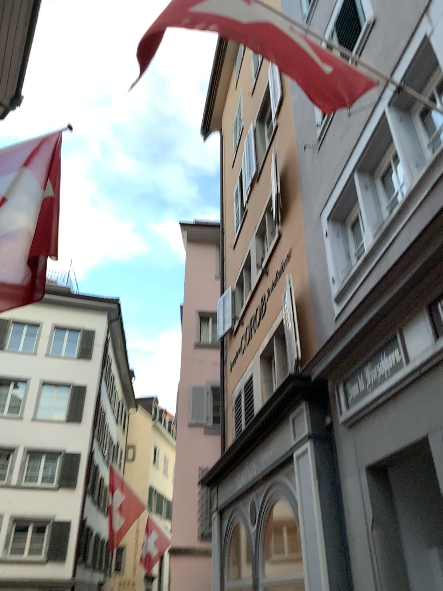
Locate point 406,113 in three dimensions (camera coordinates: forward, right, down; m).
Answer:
(4.25, 1.61, -1.53)

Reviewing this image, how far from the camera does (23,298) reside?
3387 millimetres

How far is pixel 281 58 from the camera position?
83.4 inches

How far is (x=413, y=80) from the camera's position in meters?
4.25

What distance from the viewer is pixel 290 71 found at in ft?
6.86

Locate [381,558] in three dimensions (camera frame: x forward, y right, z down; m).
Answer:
(4.02, 1.31, 2.20)

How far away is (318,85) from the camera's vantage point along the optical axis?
213cm

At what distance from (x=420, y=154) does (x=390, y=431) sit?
2.30m

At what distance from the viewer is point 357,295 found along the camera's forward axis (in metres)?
4.19

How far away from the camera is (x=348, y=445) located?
4.56 meters

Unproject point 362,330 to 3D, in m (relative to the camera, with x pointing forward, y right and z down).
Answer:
(4.32, 1.24, 0.36)

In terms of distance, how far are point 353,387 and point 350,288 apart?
93cm

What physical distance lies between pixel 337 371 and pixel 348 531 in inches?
55.4

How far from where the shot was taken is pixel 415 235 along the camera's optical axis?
3389 millimetres

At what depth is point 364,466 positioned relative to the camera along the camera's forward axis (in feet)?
14.3
